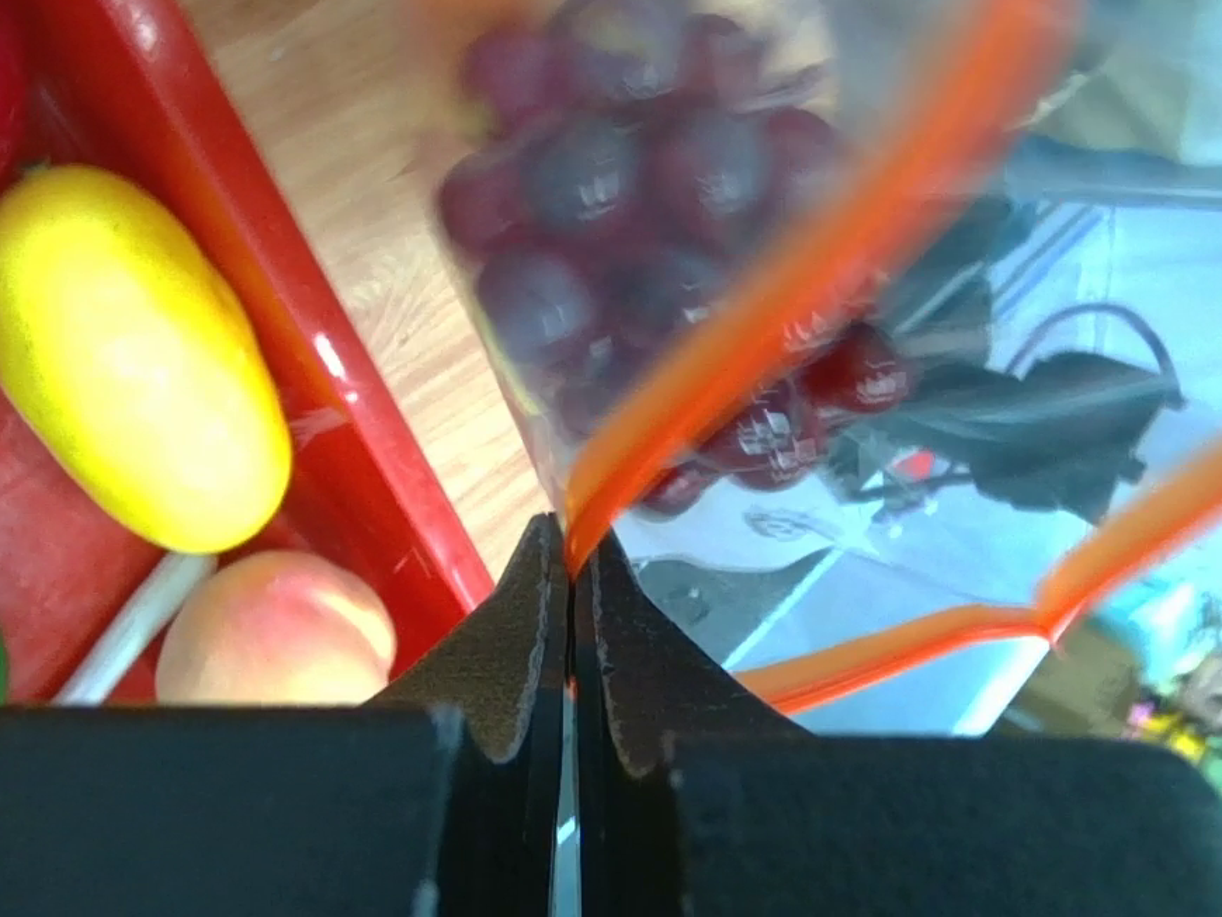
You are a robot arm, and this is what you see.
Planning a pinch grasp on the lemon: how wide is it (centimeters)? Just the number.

5.5

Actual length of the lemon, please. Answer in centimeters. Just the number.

10.2

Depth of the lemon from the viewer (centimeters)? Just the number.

20.5

